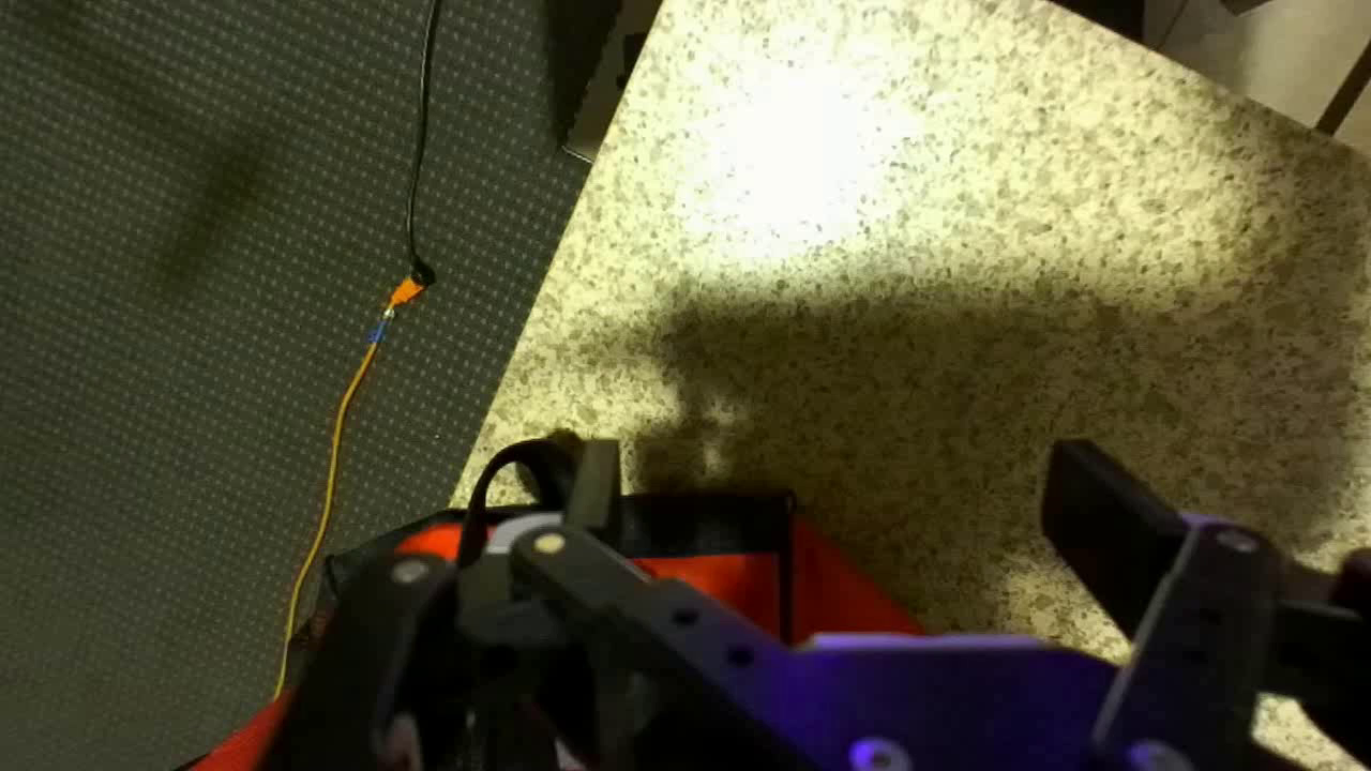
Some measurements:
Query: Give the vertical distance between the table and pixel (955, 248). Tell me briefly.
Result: Its height is 0 mm.
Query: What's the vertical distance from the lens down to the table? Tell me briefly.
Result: The camera is at 360 mm.
